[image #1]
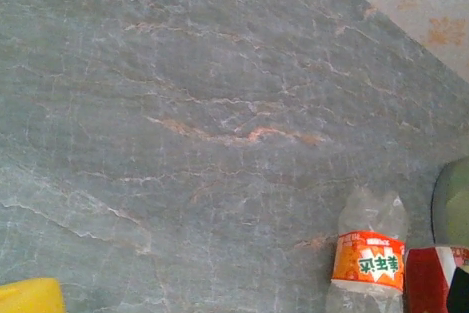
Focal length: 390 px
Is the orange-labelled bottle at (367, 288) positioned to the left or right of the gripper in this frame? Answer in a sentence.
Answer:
Compared with the jaws, the orange-labelled bottle at (367, 288) is off to the right.
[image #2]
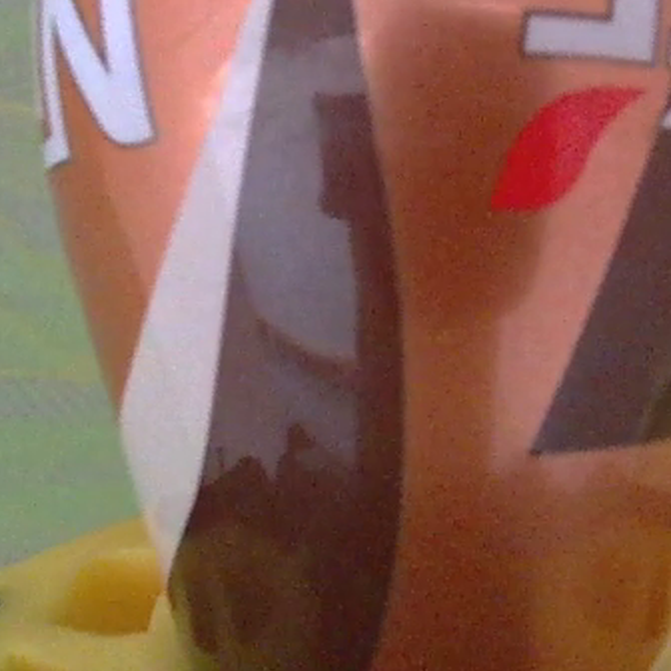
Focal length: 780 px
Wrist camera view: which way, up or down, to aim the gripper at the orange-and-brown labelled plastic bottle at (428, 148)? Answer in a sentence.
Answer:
From the wrist cam's viewpoint, getting the tool on the orange-and-brown labelled plastic bottle at (428, 148) means going up.
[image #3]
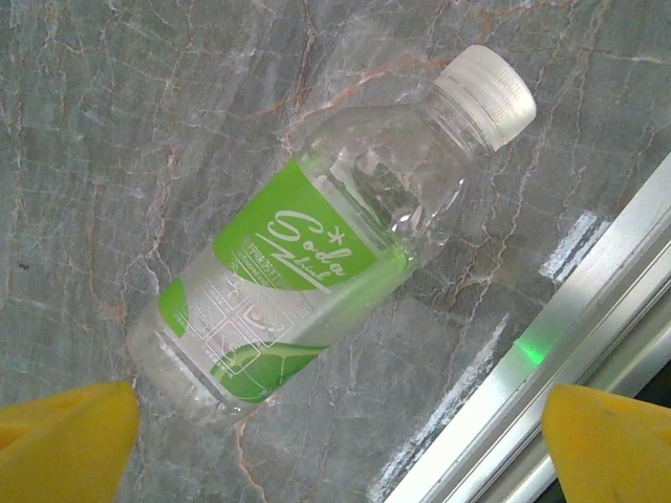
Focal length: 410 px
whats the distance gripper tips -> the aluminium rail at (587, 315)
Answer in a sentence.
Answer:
The gap from the gripper tips to the aluminium rail at (587, 315) is around 0.125 metres.
